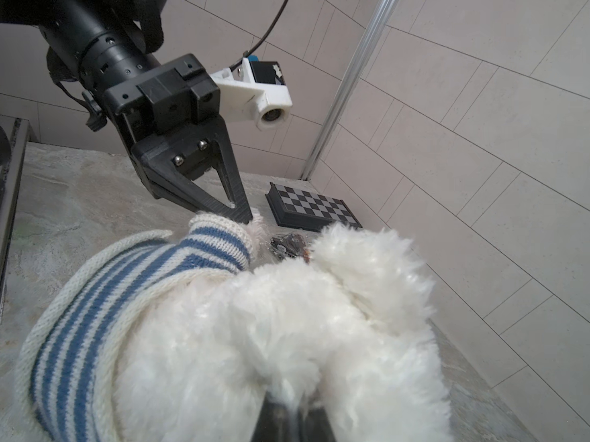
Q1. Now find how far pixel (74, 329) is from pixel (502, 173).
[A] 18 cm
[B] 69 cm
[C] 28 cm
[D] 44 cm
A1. [B] 69 cm

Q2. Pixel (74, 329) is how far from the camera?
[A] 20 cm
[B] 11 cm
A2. [B] 11 cm

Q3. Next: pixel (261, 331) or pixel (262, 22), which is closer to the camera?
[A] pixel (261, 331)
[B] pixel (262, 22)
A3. [A] pixel (261, 331)

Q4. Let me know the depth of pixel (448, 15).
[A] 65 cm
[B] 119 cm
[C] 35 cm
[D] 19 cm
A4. [A] 65 cm

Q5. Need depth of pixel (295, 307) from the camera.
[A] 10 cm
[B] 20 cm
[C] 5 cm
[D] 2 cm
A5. [A] 10 cm

